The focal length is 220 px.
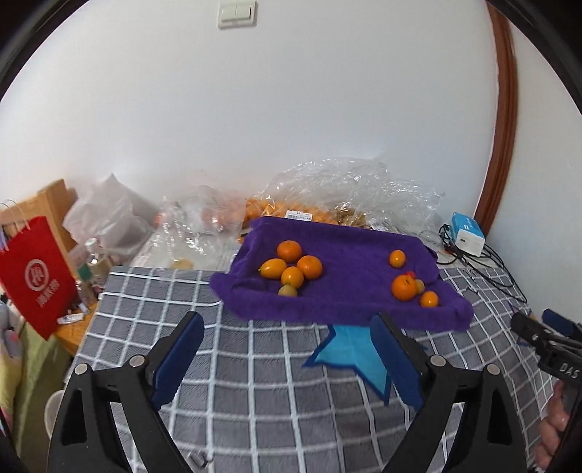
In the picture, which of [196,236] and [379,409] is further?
[196,236]

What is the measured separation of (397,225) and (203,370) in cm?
46.8

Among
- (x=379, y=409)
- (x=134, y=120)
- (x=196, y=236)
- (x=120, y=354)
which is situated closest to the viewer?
(x=379, y=409)

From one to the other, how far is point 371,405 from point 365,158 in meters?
0.52

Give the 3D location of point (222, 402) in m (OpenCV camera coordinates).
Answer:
(-0.067, 0.155, 0.187)

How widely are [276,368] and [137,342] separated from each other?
18.6 cm

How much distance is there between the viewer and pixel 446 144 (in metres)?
0.46

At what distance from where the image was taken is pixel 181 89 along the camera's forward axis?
0.39 meters

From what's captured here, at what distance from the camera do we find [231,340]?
0.26m

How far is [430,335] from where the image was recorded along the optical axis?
26.6cm

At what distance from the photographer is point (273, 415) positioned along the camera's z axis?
0.18 metres

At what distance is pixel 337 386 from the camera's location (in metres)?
0.21

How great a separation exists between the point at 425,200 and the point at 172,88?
678 millimetres

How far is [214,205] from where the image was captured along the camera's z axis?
0.41 m

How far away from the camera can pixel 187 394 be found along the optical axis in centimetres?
18.9

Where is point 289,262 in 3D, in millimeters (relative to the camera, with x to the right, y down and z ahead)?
(3, 17, 374)

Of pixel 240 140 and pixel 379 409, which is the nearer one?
pixel 379 409

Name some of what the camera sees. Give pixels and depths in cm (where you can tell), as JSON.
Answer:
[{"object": "grey checked tablecloth", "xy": [255, 393], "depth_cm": 20.3}, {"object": "blue star", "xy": [349, 355], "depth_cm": 24.8}, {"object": "red paper bag", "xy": [36, 273]}, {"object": "purple towel", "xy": [346, 291], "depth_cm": 33.3}]
